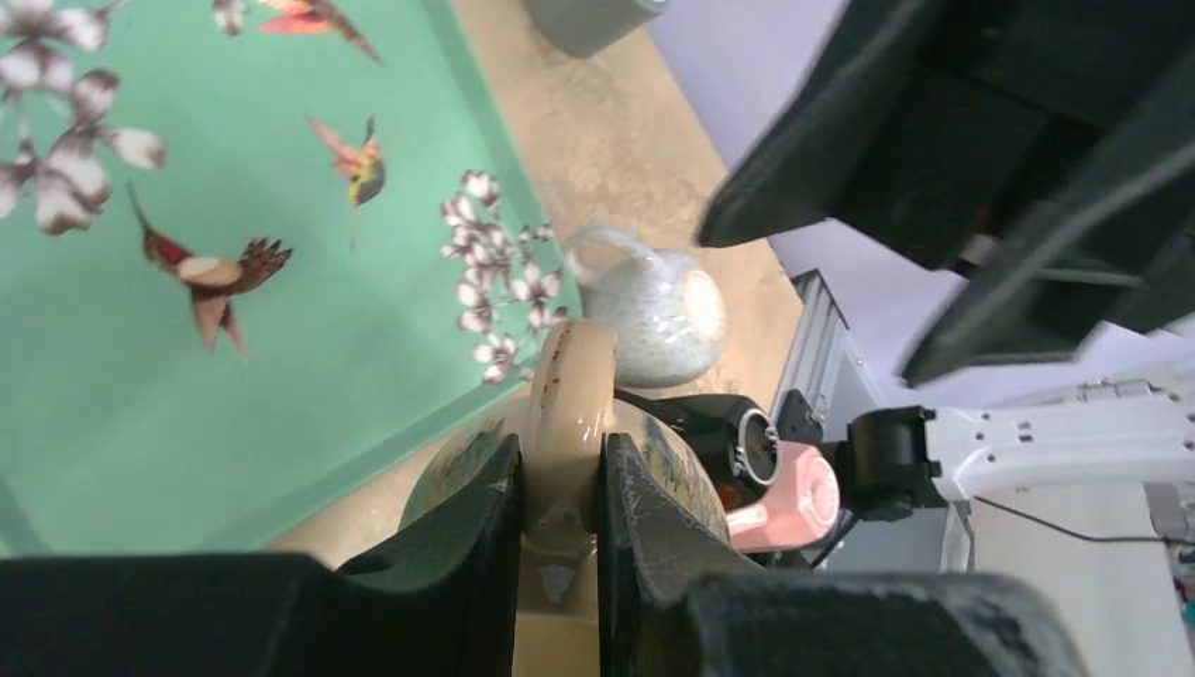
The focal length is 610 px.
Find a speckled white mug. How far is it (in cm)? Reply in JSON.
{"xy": [653, 296], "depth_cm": 38.8}
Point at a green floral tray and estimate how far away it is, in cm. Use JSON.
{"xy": [259, 151], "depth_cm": 29.5}
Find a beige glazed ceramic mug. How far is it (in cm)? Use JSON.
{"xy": [561, 419], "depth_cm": 12.3}
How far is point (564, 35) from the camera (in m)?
0.48
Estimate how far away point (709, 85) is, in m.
0.67
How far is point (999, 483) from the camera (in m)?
0.45
